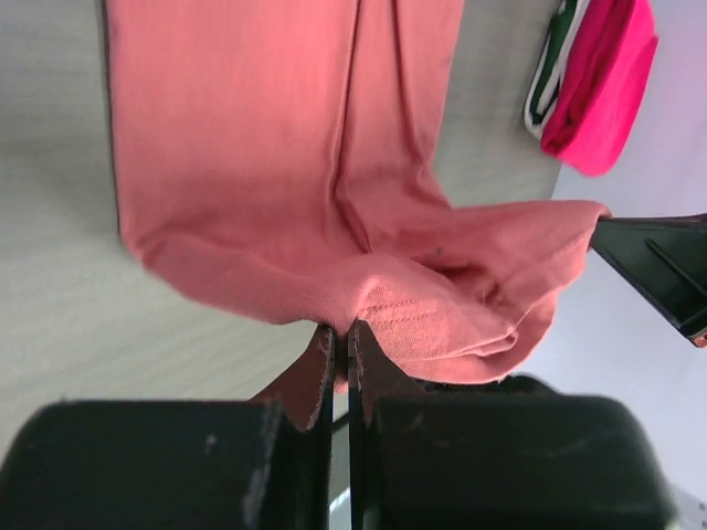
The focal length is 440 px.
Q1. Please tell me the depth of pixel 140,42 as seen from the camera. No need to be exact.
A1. roughly 17 cm

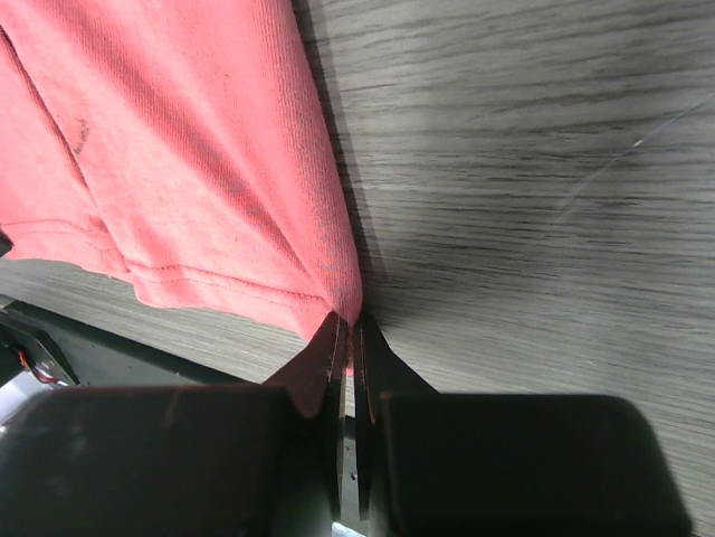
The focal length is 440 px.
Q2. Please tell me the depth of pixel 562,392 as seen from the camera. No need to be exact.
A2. roughly 13 cm

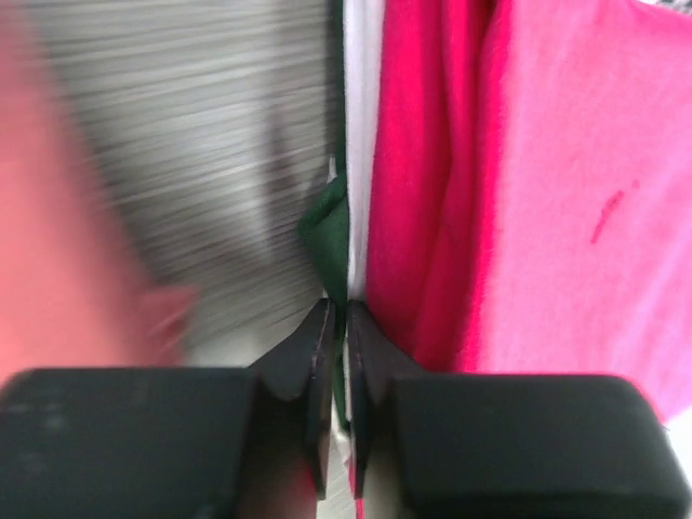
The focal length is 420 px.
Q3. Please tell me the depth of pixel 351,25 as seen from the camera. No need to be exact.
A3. roughly 11 cm

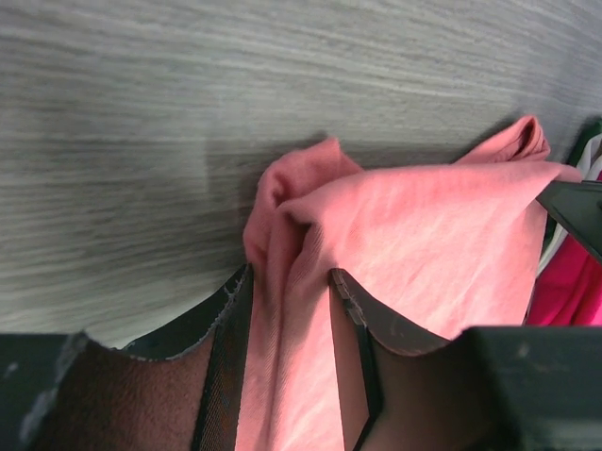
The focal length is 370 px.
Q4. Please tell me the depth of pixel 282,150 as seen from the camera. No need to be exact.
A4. roughly 14 cm

